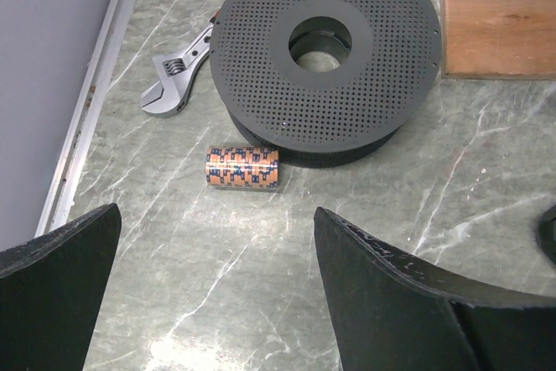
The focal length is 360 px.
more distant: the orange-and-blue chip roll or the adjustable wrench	adjustable wrench
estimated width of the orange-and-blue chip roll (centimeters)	3.9
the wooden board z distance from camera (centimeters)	34.7
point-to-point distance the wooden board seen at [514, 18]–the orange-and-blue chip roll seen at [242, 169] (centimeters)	30.2
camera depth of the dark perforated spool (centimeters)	38.2
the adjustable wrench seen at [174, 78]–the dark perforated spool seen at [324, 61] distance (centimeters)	16.2
